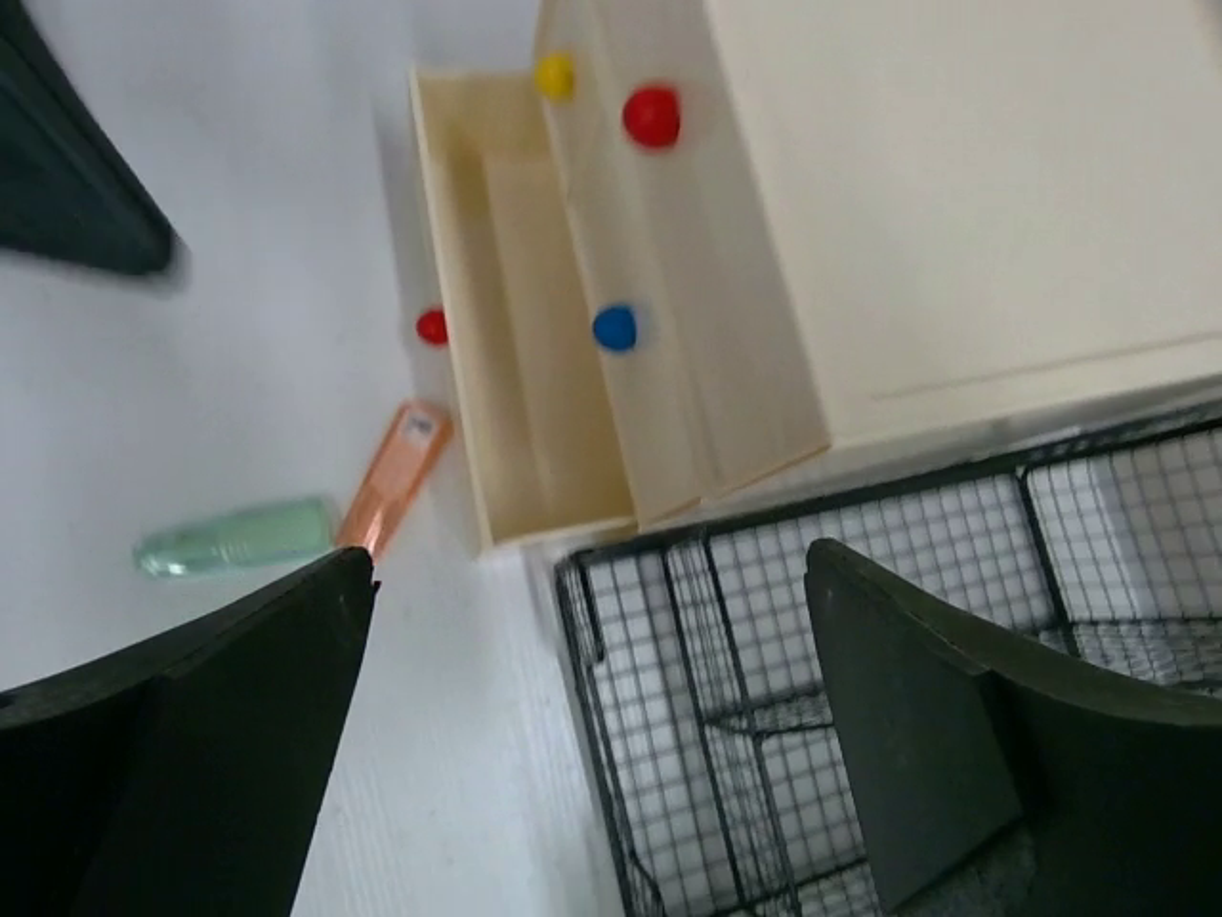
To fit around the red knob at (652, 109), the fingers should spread 1.6 cm.
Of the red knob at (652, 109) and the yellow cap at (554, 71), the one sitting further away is the yellow cap.
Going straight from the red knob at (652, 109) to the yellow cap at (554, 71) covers 11.2 cm.
